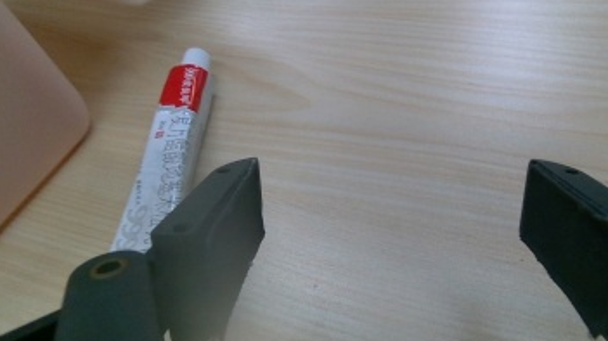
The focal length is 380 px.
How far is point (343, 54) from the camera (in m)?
0.22
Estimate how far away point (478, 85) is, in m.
0.20
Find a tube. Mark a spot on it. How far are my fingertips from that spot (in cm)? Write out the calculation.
Where the fingertips would meet: at (387, 179), depth ≈ 11.2 cm
Tube: at (168, 153), depth ≈ 15.8 cm
Forward = object depth − fingertip depth = 15.8 − 11.2 = 4.6 cm
Right of the fingertips ≈ -8.8 cm
Down from the fingertips ≈ -0.8 cm
Distance = √(forward² + right² + down²) = √(4.6² + (-8.8)² + (-0.8)²) = 10.0 cm
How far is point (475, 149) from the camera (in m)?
0.17
